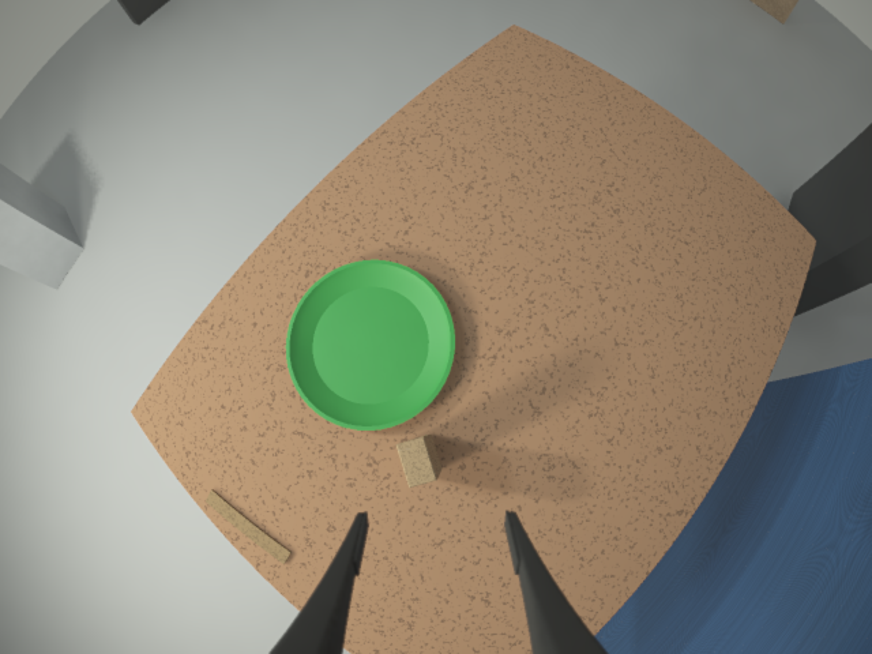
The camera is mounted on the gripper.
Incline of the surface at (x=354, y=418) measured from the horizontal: 28°
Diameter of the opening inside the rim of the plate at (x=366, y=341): 6.0 in
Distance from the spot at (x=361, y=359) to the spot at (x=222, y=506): 8.4 in
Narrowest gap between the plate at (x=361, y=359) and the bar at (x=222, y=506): 5.4 in
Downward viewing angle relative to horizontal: 76°
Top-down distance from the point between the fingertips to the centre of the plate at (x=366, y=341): 5.1 in
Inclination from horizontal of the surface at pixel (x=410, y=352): 0°
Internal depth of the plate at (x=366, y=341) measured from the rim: 0.4 in
